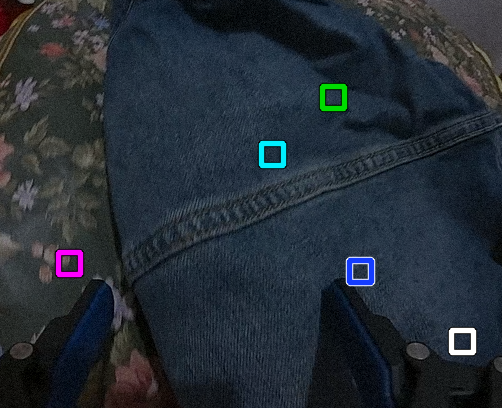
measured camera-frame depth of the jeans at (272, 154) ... 0.134 metres
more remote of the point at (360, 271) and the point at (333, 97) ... The point at (333, 97)
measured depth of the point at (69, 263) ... 0.140 metres
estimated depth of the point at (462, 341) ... 0.113 metres
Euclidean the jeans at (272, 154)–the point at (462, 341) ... 0.118 metres
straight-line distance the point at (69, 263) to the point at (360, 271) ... 0.132 metres
